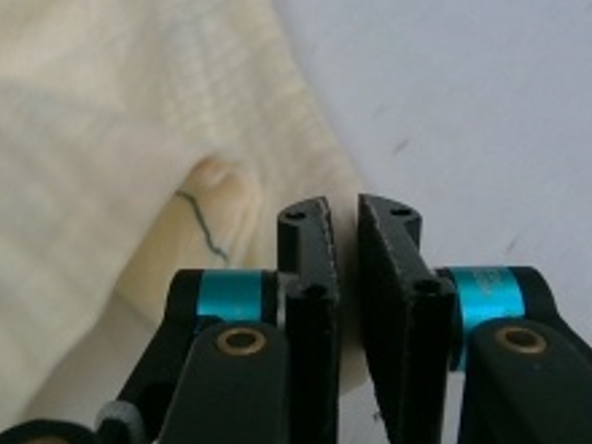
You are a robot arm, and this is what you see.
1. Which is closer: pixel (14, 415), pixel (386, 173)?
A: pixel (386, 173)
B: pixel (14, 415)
B
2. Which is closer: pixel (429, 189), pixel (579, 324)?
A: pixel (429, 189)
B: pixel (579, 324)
B
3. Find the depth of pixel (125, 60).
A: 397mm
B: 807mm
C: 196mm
C
